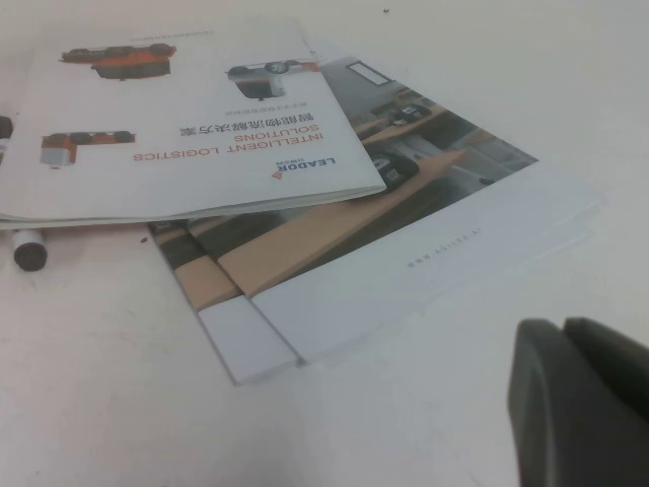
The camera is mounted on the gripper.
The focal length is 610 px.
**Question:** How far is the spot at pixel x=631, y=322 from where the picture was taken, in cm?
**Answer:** 29.6

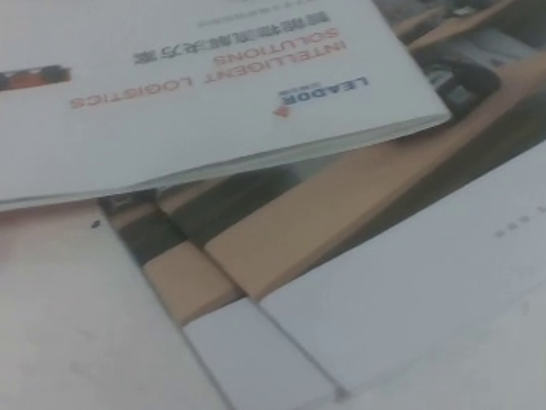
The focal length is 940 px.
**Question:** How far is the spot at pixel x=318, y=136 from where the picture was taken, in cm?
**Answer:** 37.0

